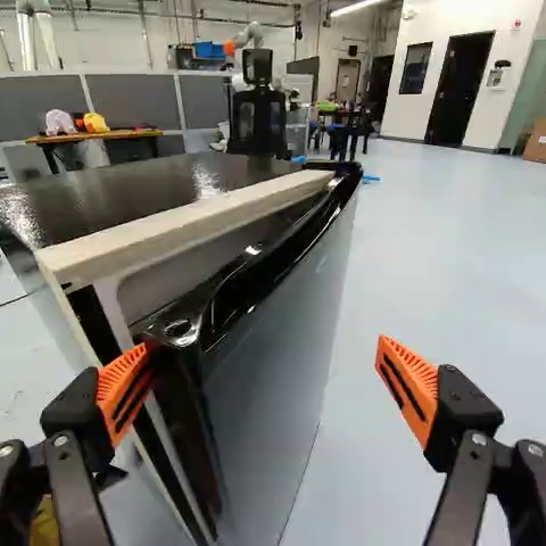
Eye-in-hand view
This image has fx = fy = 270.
Measured across, the dark door at column 457, row 89 comes to 0.8 metres.
Looking through the camera, the black fridge at column 149, row 199 is about 0.3 metres away.
